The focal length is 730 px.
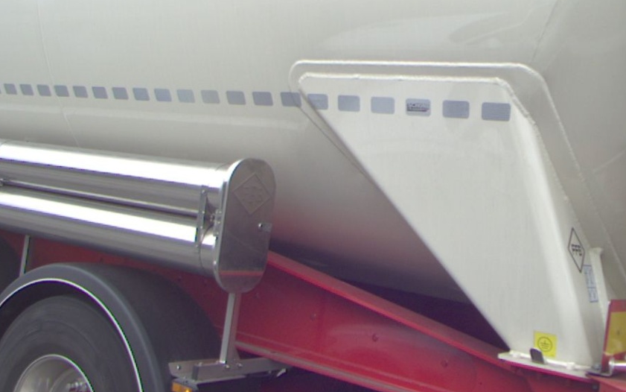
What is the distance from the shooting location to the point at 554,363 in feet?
12.1

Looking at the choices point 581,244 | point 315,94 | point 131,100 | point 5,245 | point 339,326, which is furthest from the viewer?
point 5,245

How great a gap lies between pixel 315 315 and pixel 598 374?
1.63 m

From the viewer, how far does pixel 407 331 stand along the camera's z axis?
2579 millimetres

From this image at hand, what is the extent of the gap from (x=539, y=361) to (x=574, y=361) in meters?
0.19

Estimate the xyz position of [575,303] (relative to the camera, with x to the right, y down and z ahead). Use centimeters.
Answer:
(83, 33, 224)

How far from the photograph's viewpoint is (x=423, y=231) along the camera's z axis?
246 centimetres

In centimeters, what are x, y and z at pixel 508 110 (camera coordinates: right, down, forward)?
(54, -22, 199)

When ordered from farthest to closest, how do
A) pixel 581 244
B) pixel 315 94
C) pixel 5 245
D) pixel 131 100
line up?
pixel 5 245, pixel 131 100, pixel 315 94, pixel 581 244

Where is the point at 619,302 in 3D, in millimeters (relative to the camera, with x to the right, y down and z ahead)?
(946, 318, 2177)

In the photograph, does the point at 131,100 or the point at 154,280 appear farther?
the point at 154,280

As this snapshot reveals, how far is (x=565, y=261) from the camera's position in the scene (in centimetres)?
225

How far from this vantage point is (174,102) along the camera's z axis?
2913 mm

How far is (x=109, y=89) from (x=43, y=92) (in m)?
0.41

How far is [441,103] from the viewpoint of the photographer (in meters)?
2.17

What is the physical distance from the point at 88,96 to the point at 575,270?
7.05ft

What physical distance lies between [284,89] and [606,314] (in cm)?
125

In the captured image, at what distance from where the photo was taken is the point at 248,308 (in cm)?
258

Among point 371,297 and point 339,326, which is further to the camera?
point 371,297

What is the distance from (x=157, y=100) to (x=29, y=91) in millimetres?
878

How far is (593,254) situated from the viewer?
2.16 m

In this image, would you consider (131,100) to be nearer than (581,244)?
No

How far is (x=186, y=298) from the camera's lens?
3.36m
